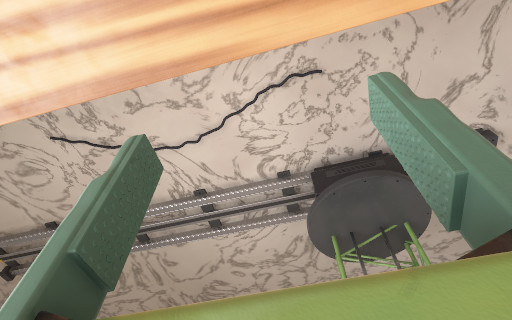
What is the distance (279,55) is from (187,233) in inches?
40.24

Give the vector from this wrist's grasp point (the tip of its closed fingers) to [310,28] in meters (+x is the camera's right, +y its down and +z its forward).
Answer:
(0.066, -0.144, 0.228)

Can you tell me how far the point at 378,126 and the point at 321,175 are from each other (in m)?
1.177

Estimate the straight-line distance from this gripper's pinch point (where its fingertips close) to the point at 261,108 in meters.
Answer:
1.108

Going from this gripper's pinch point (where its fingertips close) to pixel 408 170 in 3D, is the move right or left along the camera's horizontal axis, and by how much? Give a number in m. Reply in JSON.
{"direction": "right", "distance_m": 0.052}

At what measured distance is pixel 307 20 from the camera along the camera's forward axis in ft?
1.207

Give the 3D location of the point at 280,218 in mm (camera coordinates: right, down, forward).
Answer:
(122, 292, 1530)

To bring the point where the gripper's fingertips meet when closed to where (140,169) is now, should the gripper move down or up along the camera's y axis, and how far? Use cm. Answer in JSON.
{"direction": "down", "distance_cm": 2.0}

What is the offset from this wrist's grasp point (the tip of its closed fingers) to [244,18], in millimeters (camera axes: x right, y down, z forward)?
(-14, -153, 221)

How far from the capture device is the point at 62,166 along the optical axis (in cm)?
139.4

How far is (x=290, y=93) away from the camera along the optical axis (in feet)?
3.940

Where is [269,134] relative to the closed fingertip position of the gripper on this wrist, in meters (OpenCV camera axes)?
(0.057, -0.093, 1.159)

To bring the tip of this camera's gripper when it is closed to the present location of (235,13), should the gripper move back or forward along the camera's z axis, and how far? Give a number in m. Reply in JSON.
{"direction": "forward", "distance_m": 0.218}

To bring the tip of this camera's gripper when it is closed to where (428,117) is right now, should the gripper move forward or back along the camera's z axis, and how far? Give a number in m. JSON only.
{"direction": "back", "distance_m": 0.051}

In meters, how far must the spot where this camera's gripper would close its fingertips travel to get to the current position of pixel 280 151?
1.213

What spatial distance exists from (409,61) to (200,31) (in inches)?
39.77

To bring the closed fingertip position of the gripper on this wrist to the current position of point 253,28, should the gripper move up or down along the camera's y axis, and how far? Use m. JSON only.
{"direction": "up", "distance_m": 0.144}

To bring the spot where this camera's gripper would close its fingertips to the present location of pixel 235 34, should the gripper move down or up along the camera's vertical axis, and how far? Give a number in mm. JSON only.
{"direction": "up", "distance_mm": 138}

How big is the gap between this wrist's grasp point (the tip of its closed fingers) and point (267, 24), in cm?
27.0

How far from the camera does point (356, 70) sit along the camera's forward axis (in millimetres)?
1151
